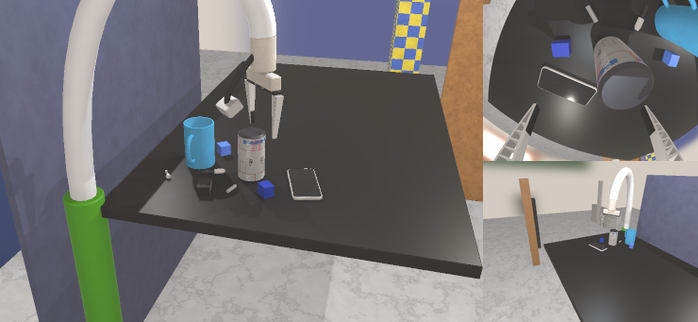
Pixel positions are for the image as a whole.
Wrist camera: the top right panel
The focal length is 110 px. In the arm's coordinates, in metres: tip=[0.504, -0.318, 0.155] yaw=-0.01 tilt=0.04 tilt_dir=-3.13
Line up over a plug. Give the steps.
Plug: at (640, 19)
Going straight down, the gripper lands at: (591, 55)
Gap right in the image ≈ 0.089 m
Gap up in the image ≈ 0.084 m
Image right, in the arm's axes = (cos(yaw), sin(yaw)) = (cos(-0.01), sin(-0.01)) = (1.000, -0.010)
Image up, in the arm's axes = (-sin(yaw), cos(yaw)) = (0.010, 1.000)
Move = gap right * image right + gap up * image up = 0.089 * (1.000, -0.010) + 0.084 * (0.010, 1.000) = (0.090, 0.083) m
Goal = tip + move = (0.504, -0.318) + (0.090, 0.083) = (0.594, -0.235) m
Length of the move = sqrt(0.090^2 + 0.083^2) = 0.122 m
Lined up before the move (within 0.02 m)? 0.122 >= 0.02, so no
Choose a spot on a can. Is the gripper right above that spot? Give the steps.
Can: at (620, 75)
Going straight down, the gripper lands at: (591, 55)
Gap right in the image ≈ 0.025 m
Gap up in the image ≈ 0.030 m (measured in the arm's xy plane; from this camera angle, the point appears below the landing spot)
Image right, in the arm's axes = (cos(yaw), sin(yaw)) = (cos(-0.01), sin(-0.01)) = (1.000, -0.010)
Image up, in the arm's axes = (-sin(yaw), cos(yaw)) = (0.010, 1.000)
Move = gap right * image right + gap up * image up = 0.025 * (1.000, -0.010) + 0.030 * (0.010, 1.000) = (0.025, 0.030) m
Goal = tip + move = (0.504, -0.318) + (0.025, 0.030) = (0.529, -0.288) m
Length of the move = sqrt(0.025^2 + 0.030^2) = 0.039 m
Lined up (within 0.02 m)? 0.039 >= 0.02, so no
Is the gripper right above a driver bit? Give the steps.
Driver bit: at (591, 14)
Going straight down, the gripper lands at: (591, 55)
Gap right in the image ≈ -0.003 m
Gap up in the image ≈ 0.082 m
Image right, in the arm's axes = (cos(yaw), sin(yaw)) = (cos(-0.01), sin(-0.01)) = (1.000, -0.010)
Image up, in the arm's axes = (-sin(yaw), cos(yaw)) = (0.010, 1.000)
Move = gap right * image right + gap up * image up = -0.003 * (1.000, -0.010) + 0.082 * (0.010, 1.000) = (-0.002, 0.082) m
Goal = tip + move = (0.504, -0.318) + (-0.002, 0.082) = (0.502, -0.236) m
Length of the move = sqrt((-0.002)^2 + 0.082^2) = 0.082 m
Lined up (within 0.02 m)? 0.082 >= 0.02, so no
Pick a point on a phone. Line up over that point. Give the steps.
Phone: at (566, 86)
Going straight down, the gripper lands at: (591, 55)
Gap right in the image ≈ -0.054 m
Gap up in the image ≈ -0.079 m
Image right, in the arm's axes = (cos(yaw), sin(yaw)) = (cos(-0.01), sin(-0.01)) = (1.000, -0.010)
Image up, in the arm's axes = (-sin(yaw), cos(yaw)) = (0.010, 1.000)
Move = gap right * image right + gap up * image up = -0.054 * (1.000, -0.010) + (-0.079) * (0.010, 1.000) = (-0.055, -0.078) m
Goal = tip + move = (0.504, -0.318) + (-0.055, -0.078) = (0.449, -0.396) m
Length of the move = sqrt((-0.055)^2 + (-0.078)^2) = 0.095 m
Lined up before the move (within 0.02 m)? 0.095 >= 0.02, so no
